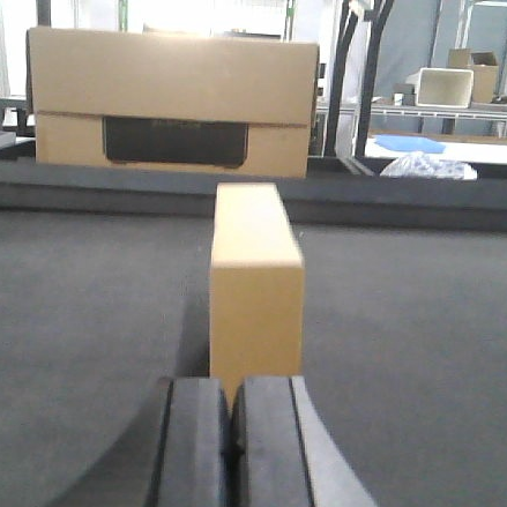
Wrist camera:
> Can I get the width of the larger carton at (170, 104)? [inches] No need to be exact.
9 inches
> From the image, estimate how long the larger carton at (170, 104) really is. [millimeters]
489 millimeters
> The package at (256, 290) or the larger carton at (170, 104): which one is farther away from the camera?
the larger carton
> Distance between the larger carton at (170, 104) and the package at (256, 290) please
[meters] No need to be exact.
0.70 meters
